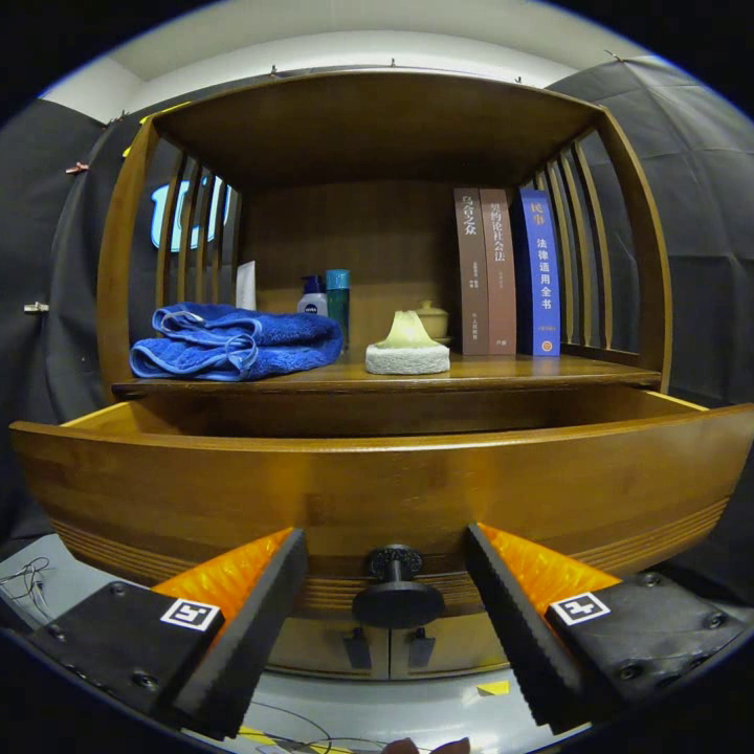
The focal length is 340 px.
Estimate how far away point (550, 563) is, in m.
0.10
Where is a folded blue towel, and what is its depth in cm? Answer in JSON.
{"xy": [236, 344], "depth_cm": 27.6}
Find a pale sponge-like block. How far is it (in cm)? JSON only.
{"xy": [408, 348], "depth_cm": 27.9}
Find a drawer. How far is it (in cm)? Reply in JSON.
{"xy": [387, 487], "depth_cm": 13.5}
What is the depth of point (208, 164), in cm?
37.2
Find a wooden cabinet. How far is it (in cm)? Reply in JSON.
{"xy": [119, 262], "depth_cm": 23.7}
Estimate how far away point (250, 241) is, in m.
0.55
